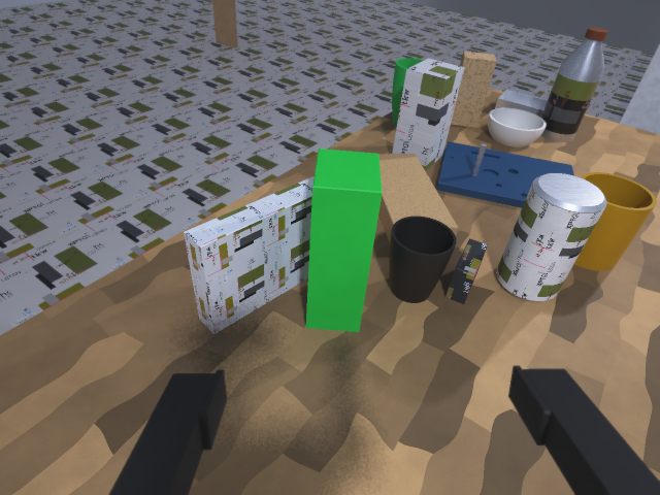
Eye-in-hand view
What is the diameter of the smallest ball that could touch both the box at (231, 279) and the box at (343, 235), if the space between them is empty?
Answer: 0.8 cm
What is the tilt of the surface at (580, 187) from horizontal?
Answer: 0 deg
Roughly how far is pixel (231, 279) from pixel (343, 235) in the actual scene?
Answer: 11.0 cm
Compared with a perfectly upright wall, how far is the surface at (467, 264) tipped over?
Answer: 90 deg
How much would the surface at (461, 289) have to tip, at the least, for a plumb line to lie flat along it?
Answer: 0 deg
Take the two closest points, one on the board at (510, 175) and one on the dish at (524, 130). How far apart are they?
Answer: 4.1 cm
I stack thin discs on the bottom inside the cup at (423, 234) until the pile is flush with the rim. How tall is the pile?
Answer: 6.4 cm
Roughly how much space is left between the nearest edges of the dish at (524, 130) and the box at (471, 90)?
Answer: 1.5 cm
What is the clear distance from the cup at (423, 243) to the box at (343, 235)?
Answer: 2.4 cm
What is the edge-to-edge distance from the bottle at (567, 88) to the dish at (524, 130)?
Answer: 1.9 cm
